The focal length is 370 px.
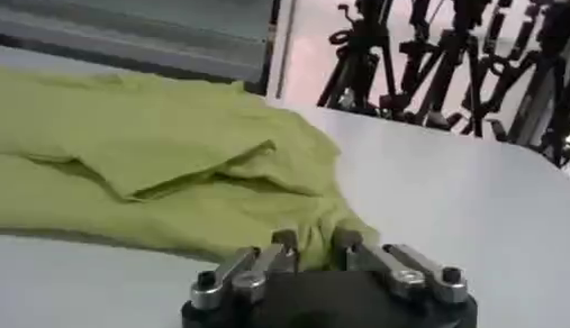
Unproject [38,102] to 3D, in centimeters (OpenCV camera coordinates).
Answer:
(-22.7, -5.7, 35.4)

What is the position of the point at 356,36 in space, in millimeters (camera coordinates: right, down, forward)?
(196, -347, 998)

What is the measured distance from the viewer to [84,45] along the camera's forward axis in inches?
37.26

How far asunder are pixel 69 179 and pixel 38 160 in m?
0.033

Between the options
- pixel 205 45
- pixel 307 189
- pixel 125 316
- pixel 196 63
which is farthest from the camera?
pixel 205 45

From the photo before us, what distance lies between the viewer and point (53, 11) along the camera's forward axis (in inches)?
44.39

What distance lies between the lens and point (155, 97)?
1.373ft

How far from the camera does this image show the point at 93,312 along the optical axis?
0.165m

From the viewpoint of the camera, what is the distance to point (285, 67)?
50.33 inches

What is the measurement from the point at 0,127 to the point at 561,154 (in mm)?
1192

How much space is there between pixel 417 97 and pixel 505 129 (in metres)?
0.410

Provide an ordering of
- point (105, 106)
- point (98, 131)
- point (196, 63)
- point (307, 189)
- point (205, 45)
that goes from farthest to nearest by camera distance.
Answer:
point (205, 45), point (196, 63), point (105, 106), point (98, 131), point (307, 189)

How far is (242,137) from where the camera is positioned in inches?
13.67

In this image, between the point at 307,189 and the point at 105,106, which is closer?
the point at 307,189

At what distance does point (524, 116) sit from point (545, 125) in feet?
0.229

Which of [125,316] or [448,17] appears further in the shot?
[448,17]

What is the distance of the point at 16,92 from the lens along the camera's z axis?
36.8cm

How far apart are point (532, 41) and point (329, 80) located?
664 millimetres

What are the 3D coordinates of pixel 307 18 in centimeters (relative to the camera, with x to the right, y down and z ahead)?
(7.5, -47.6, 121.0)

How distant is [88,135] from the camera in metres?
0.305

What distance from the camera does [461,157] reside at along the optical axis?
0.424m

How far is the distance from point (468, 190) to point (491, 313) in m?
0.167

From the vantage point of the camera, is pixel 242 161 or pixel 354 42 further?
pixel 354 42
